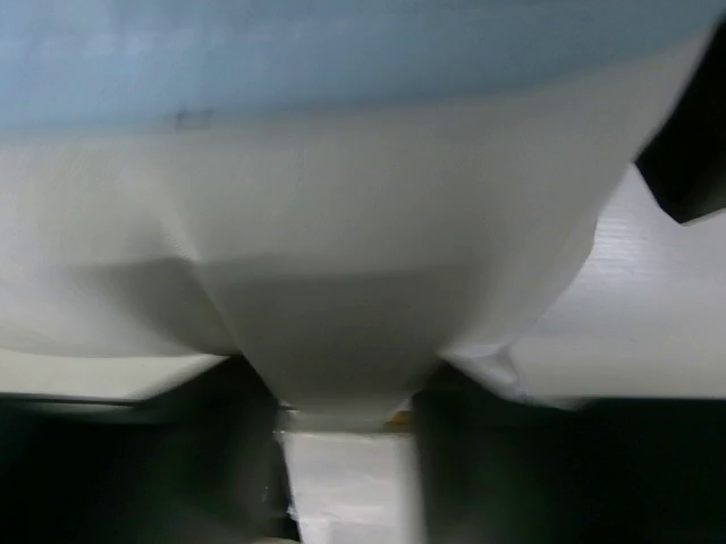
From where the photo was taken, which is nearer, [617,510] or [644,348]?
[617,510]

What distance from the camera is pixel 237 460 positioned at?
105 mm

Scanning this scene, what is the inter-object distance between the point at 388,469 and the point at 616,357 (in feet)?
0.538

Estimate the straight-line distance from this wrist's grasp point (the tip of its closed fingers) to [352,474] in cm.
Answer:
20.4

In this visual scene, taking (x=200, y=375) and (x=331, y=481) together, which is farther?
(x=331, y=481)

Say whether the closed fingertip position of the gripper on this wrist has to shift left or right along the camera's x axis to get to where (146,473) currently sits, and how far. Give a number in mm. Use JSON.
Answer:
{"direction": "left", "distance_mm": 24}

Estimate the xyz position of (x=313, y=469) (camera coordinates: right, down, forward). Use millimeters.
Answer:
(-35, 136, 313)

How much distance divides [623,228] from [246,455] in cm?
20.6

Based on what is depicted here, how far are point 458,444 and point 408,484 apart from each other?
0.256 meters

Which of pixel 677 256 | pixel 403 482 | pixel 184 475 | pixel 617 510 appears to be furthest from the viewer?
pixel 403 482

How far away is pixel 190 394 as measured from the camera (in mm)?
81

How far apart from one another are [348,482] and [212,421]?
0.257m

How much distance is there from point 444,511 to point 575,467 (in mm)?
64

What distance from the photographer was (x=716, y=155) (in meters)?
0.110

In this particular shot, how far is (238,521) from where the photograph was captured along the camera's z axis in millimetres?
107

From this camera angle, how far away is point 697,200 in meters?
0.116

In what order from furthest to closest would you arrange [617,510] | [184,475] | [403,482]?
[403,482] > [184,475] > [617,510]

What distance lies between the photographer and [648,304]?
240mm

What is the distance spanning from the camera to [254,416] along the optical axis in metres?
0.120

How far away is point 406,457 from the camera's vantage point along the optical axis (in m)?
0.301

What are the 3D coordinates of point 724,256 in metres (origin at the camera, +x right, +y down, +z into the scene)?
(0.185, -0.010, 0.225)

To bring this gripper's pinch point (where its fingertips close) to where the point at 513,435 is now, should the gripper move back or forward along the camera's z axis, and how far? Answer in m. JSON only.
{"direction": "back", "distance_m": 0.094}

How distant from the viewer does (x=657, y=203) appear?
0.412ft

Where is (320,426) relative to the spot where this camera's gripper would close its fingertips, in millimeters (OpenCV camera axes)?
(-22, 83, 144)

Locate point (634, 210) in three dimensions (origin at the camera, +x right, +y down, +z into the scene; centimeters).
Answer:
(13.4, -3.3, 21.8)

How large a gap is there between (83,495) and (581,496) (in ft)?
0.187

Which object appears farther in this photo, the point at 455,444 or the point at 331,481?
the point at 331,481
